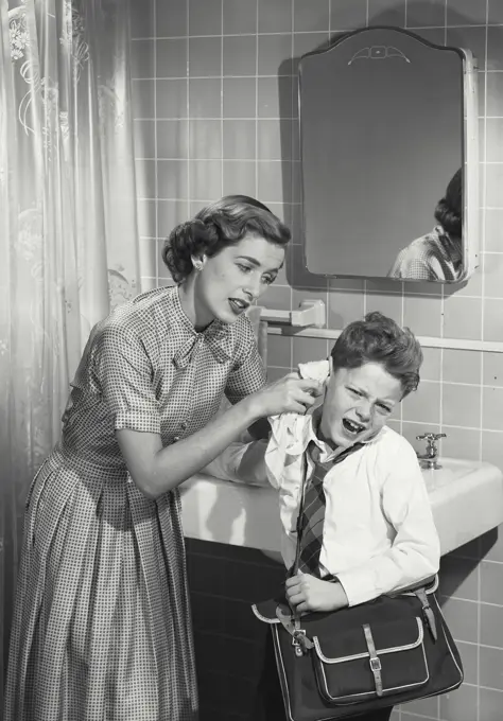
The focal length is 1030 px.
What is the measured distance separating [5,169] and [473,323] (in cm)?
119

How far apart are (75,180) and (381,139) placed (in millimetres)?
781

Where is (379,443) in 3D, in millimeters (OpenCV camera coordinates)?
(243, 158, 1955)

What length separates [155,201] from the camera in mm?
2939

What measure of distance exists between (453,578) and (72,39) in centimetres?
170

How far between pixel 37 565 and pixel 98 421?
332mm

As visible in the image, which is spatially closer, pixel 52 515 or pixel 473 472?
pixel 52 515

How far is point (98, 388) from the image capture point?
1993 mm

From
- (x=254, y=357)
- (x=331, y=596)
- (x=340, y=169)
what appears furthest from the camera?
(x=340, y=169)

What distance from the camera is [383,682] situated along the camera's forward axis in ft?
6.02

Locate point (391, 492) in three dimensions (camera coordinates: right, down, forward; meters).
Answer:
(0.26, 0.24, 1.91)

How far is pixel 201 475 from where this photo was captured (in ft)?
8.39

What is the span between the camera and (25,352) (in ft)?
8.12

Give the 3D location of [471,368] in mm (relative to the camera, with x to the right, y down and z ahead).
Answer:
(557, 20, 2605)

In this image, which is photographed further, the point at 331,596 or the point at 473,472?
the point at 473,472

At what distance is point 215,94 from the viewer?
2793mm

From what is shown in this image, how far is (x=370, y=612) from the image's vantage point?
73.6 inches

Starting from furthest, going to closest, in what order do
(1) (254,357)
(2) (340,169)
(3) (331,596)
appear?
(2) (340,169)
(1) (254,357)
(3) (331,596)

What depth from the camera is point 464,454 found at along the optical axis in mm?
2662

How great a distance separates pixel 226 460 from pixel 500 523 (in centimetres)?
72

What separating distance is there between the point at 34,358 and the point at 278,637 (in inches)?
39.2

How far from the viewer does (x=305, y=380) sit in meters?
1.87

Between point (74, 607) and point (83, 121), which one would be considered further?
point (83, 121)
